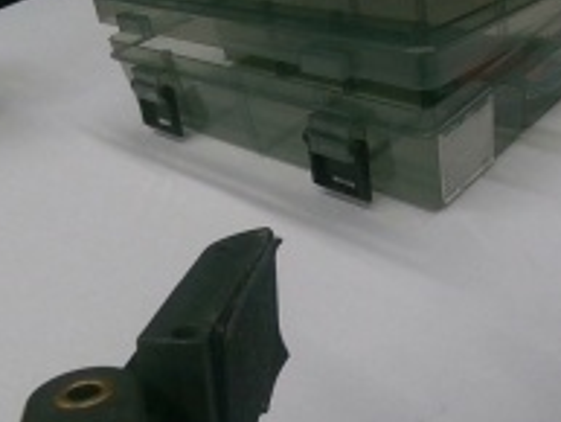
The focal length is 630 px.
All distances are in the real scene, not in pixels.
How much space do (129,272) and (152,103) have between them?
4.09 inches

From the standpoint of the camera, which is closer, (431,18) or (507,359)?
(507,359)

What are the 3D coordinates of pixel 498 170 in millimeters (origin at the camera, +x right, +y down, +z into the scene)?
(84, -16, 236)

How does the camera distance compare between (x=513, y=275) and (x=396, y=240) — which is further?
(x=396, y=240)

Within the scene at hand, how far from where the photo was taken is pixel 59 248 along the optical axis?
264mm

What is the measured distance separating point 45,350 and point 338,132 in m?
0.121

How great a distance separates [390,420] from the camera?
0.157m

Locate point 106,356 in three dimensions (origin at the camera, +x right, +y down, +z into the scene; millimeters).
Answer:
(-54, 46, 206)

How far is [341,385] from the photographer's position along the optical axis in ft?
0.561

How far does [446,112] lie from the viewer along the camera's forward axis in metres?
0.204

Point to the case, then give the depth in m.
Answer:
(347, 59), 0.213 m

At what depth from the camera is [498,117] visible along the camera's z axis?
0.749 feet

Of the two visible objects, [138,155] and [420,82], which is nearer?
[420,82]

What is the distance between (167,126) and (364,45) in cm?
13.4

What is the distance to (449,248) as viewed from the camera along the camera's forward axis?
0.674 feet

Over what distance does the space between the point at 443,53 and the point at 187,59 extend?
128mm

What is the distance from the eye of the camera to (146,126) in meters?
0.327

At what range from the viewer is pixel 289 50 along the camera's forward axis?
0.773ft
